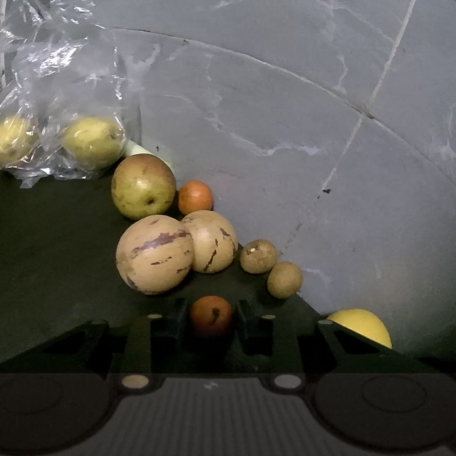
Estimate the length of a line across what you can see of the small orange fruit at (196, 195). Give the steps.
True size ≈ 2.8 cm
Edge pixels: (178, 199), (211, 192)
Size in the image = √((211 − 178)² + (199 − 192)²) = 34 px
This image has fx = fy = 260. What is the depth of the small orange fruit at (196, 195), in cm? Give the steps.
Distance from the camera = focal length × true size ÷ size in the image = 260 × 2.8 ÷ 34 = 21.4 cm
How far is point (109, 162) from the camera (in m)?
0.228
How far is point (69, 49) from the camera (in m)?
0.152
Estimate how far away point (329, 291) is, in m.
0.179
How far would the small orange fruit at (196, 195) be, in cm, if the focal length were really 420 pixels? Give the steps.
Distance from the camera = focal length × true size ÷ size in the image = 420 × 2.8 ÷ 34 = 34.6 cm
